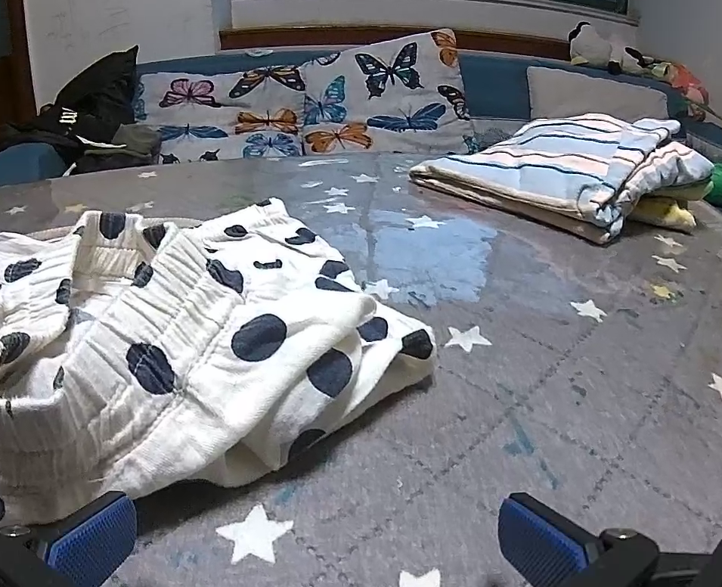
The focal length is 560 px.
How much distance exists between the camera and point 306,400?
19.1cm

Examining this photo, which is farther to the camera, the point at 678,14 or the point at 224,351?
the point at 678,14

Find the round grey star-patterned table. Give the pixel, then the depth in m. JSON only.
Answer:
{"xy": [620, 413], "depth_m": 0.232}

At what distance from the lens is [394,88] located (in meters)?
1.85

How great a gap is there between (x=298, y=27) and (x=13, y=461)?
7.918ft

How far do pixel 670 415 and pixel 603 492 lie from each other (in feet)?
0.22

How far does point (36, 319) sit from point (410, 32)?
2.45 m

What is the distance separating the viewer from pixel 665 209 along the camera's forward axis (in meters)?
0.45

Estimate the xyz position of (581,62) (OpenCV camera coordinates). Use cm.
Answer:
(90.6, -95.8, 203.8)

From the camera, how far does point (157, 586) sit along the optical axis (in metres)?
0.15

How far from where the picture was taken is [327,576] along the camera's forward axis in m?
0.16

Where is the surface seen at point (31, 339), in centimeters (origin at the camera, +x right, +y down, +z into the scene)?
(-11.4, 1.3, 17.0)

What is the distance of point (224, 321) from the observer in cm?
20.6

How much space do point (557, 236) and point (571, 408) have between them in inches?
8.51

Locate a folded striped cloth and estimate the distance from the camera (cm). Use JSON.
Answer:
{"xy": [567, 171], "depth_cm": 43.6}

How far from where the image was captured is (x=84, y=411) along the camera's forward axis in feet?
0.49

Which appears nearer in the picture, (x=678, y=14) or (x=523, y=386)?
(x=523, y=386)

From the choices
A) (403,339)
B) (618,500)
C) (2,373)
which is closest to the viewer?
(2,373)

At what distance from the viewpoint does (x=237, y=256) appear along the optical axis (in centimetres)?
35.3
